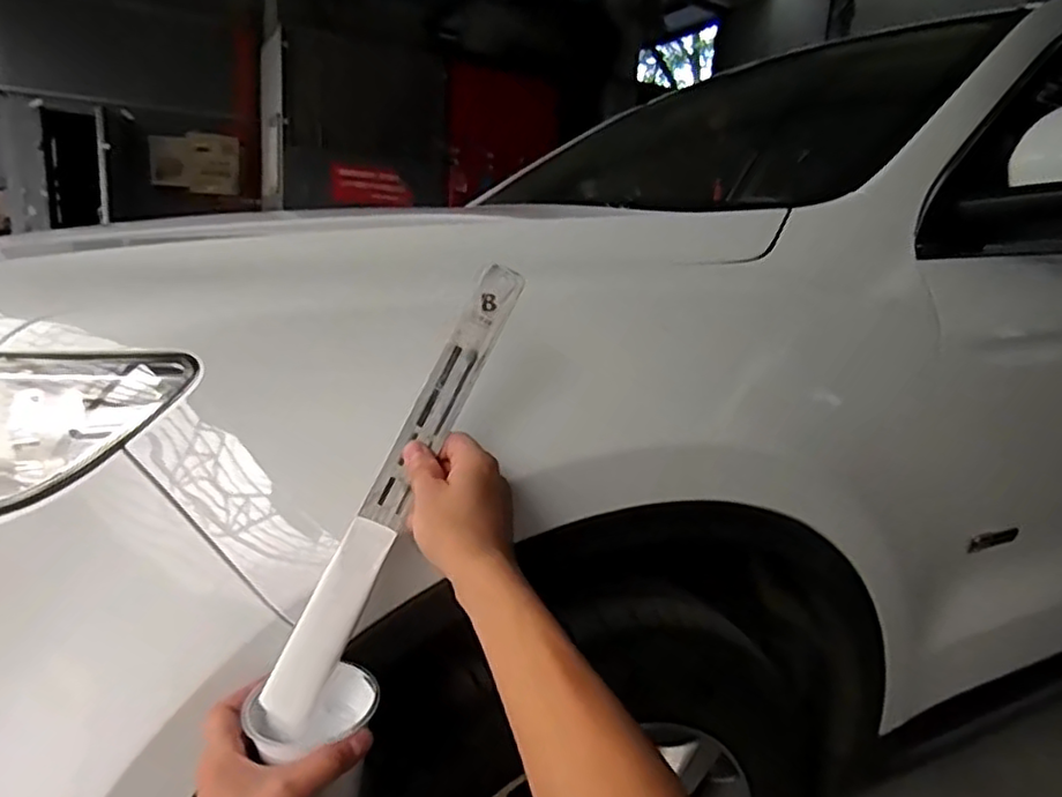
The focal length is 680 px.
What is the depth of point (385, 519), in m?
0.48
